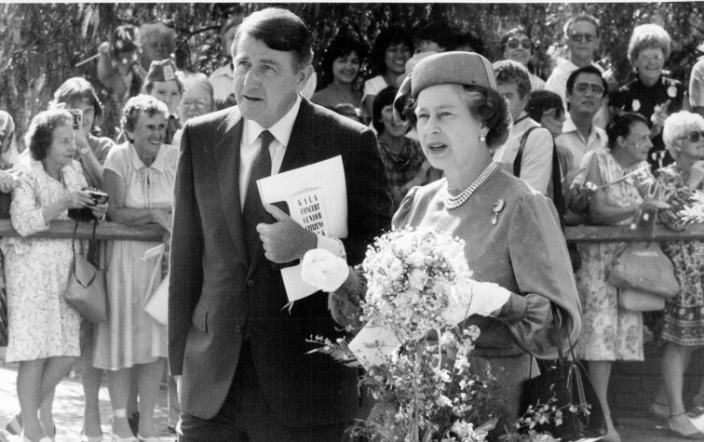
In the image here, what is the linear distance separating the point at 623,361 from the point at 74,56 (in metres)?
4.46

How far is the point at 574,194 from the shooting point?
7082 mm

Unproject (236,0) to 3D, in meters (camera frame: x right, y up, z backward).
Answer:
(-0.82, 1.57, -8.53)

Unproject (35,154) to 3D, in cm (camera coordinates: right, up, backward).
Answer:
(-175, 37, -665)

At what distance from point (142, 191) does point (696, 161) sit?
130 inches

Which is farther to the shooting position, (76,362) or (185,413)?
(76,362)

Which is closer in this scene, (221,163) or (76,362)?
(221,163)

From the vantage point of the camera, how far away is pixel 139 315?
675cm

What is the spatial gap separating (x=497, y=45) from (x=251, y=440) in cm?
571

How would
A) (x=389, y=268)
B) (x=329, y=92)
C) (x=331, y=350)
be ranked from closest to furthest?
(x=389, y=268)
(x=331, y=350)
(x=329, y=92)

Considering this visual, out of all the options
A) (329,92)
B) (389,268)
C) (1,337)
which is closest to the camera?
(389,268)

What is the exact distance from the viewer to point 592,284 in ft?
23.3

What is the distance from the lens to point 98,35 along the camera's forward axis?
8.79m

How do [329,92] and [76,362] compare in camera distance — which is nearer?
[76,362]

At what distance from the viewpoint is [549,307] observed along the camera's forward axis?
3.31m

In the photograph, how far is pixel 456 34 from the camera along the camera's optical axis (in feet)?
27.5

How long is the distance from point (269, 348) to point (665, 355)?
402cm

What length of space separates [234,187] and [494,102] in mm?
908

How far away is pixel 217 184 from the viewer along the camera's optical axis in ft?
13.0

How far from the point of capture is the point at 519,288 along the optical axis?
338 centimetres

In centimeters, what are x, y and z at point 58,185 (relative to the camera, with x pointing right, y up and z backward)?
(-163, 20, -668)

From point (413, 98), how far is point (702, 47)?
215 inches

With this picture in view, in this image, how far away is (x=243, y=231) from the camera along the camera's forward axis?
3.89 meters
